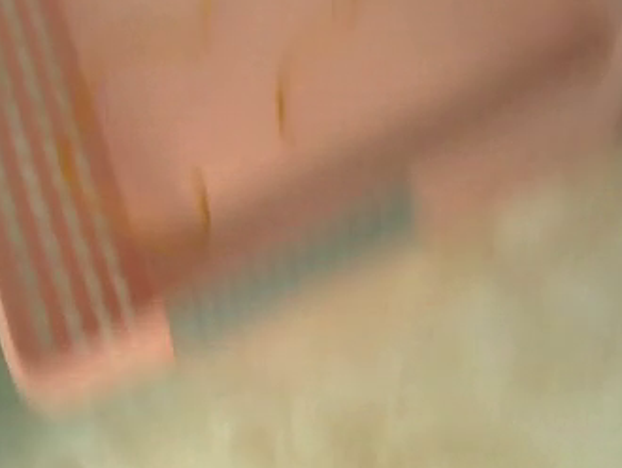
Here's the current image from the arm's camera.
<question>From the camera, how far is point (x=347, y=168) in centimetres? Digits only.</question>
<answer>28.4</answer>
<question>Is point (x=272, y=229) nearer than 40 centimeters to the camera or not?</question>
<answer>yes</answer>
<question>Which is farther from the spot the photo was taken from, point (x=498, y=423) or point (x=340, y=146)?</question>
<answer>point (x=340, y=146)</answer>
<question>Which object has the greater depth, point (x=80, y=17) or point (x=27, y=285)?</question>
<answer>point (x=80, y=17)</answer>
<question>How far from point (x=80, y=17) is point (x=308, y=291) in centimetres? Digits only.</question>
<answer>17.7</answer>
